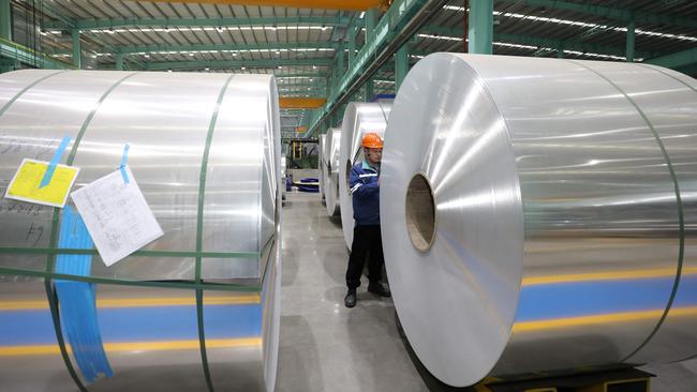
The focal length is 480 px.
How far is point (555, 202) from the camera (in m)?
2.019
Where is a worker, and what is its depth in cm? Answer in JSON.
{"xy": [366, 223], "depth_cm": 417.8}
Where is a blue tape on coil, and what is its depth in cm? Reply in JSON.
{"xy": [79, 300], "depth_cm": 196.7}
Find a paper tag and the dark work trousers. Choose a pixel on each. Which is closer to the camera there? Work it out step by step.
Paper tag: at (116, 216), depth ≈ 199.1 cm
Dark work trousers: at (362, 250), depth ≈ 420.6 cm
Depths: 199.1 < 420.6
Answer: paper tag
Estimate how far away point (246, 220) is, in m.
2.014
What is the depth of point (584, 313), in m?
2.105
